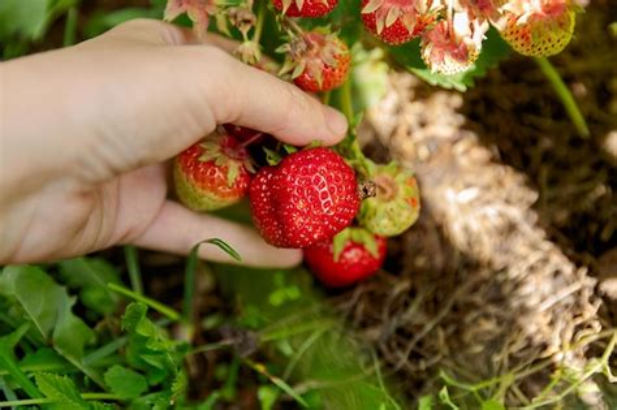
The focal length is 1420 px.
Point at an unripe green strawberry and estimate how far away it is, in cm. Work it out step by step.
Position in the image: (212, 173)
Edges: (178, 198), (245, 150)
Size in the image = sqrt((245 - 178)**2 + (198 - 150)**2) = 82 px
Physical size ~ 2.8 cm
Distance from the camera = focal length * physical size / size in the image = 1420 * 2.8 / 82 = 48.5 cm
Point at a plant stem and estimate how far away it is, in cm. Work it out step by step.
Position in the image: (564, 96)
Edges: (540, 57), (587, 137)
Size in the image = sqrt((587 - 540)**2 + (137 - 57)**2) = 93 px
Physical size ~ 3.6 cm
Distance from the camera = focal length * physical size / size in the image = 1420 * 3.6 / 93 = 55.0 cm
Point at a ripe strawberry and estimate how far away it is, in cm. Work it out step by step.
Position in the image: (303, 198)
Edges: (255, 221), (354, 175)
Size in the image = sqrt((354 - 255)**2 + (221 - 175)**2) = 109 px
Physical size ~ 3.7 cm
Distance from the camera = focal length * physical size / size in the image = 1420 * 3.7 / 109 = 48.2 cm
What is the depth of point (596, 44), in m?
0.564
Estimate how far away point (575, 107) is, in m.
0.555
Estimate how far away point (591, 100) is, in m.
0.561
